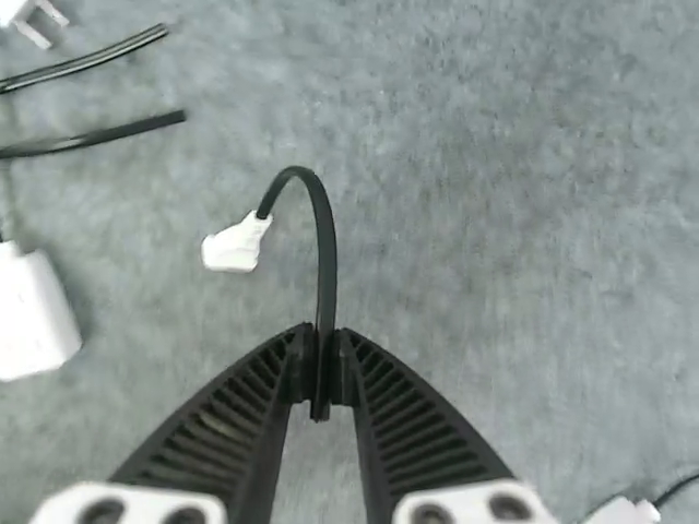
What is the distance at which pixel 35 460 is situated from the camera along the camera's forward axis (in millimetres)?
244

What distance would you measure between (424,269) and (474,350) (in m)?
0.05

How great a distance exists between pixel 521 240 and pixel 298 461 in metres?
0.17

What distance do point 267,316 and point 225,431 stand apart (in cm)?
15.8

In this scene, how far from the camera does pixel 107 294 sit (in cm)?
23.5

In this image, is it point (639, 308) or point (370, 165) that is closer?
point (370, 165)

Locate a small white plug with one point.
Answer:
(235,247)

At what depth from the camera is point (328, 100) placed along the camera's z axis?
23.4cm

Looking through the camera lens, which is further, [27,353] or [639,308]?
[639,308]

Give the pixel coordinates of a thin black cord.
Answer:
[324, 251]

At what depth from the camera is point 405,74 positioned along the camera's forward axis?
238 millimetres

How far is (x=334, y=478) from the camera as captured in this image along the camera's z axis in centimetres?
26.8

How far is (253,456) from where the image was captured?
85 mm

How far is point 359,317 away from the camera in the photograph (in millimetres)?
254

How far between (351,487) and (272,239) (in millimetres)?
141

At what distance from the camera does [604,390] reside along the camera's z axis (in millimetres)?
285

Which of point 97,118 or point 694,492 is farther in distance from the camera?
point 694,492

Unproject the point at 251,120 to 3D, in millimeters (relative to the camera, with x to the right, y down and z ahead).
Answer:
(-43, -64, 231)

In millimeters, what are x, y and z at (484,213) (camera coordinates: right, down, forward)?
(72, -23, 255)
